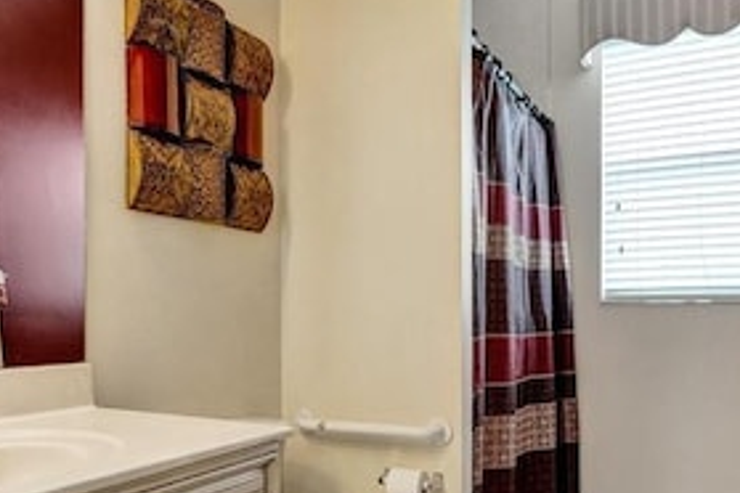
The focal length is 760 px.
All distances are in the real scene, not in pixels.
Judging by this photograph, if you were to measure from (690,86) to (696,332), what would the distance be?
965 millimetres

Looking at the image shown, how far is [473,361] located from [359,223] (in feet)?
1.70

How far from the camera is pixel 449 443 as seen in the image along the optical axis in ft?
6.81

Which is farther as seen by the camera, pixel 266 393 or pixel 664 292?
pixel 664 292

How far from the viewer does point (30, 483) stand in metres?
0.85

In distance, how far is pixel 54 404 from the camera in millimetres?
1486

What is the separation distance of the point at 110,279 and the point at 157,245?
0.18 metres

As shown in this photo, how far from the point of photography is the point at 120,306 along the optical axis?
171 centimetres

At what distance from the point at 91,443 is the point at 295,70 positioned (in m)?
1.47

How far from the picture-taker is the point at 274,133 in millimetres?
2340

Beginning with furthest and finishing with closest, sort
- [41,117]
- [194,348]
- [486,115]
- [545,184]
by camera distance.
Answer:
[545,184] > [486,115] > [194,348] > [41,117]

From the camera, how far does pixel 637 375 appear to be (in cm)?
319

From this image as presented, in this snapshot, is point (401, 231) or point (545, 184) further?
point (545, 184)

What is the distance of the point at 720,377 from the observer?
308 cm

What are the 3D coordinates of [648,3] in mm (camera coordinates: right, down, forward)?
(1060, -924, 3258)

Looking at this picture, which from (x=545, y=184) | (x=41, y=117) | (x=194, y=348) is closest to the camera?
(x=41, y=117)

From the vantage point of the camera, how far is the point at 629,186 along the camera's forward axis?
10.8 ft

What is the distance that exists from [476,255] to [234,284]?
0.72 metres

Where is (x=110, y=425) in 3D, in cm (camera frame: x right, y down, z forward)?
(-50, 34, 137)

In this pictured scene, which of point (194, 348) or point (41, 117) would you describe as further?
point (194, 348)

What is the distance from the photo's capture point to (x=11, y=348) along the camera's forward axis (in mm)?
1426

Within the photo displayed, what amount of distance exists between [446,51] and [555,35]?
1.43 metres

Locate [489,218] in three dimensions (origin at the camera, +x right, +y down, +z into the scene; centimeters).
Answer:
(35, -7, 241)
